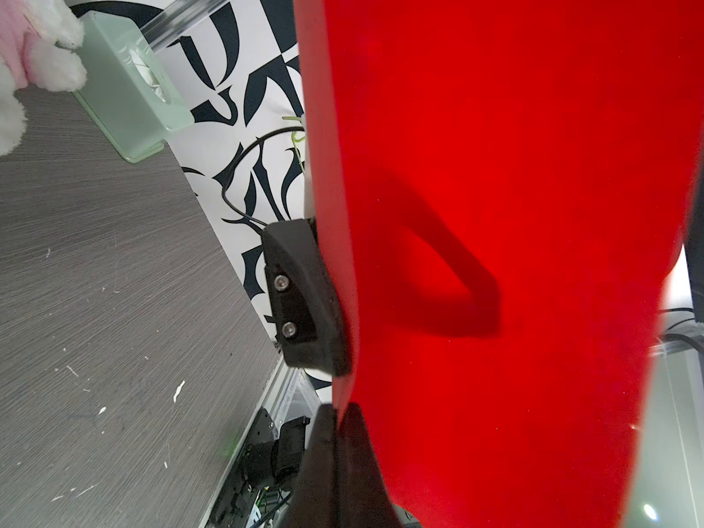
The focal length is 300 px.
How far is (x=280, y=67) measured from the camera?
0.63 m

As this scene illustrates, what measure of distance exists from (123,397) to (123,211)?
0.27 m

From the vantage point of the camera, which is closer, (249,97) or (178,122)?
(178,122)

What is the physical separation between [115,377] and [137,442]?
84 mm

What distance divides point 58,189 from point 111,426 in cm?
30.1

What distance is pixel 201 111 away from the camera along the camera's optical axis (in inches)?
26.05

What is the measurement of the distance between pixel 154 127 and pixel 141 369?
1.211 ft

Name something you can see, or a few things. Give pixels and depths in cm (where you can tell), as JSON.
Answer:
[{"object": "pale green box", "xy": [122, 91], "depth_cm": 44.5}, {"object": "red sheet", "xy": [498, 183]}]

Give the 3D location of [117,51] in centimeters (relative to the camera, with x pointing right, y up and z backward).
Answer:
(-36.8, 31.1, -42.6)

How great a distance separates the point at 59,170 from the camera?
0.38 meters

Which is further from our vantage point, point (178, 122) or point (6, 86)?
point (178, 122)

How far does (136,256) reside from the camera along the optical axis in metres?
0.46

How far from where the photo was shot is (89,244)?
39.1cm

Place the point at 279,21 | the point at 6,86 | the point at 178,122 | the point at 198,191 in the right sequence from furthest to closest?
the point at 198,191 → the point at 279,21 → the point at 178,122 → the point at 6,86

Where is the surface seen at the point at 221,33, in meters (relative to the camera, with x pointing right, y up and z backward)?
(-0.288, 0.476, -0.615)

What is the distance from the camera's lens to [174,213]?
0.57 meters

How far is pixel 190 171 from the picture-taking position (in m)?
0.70

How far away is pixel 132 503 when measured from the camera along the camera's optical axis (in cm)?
34.8
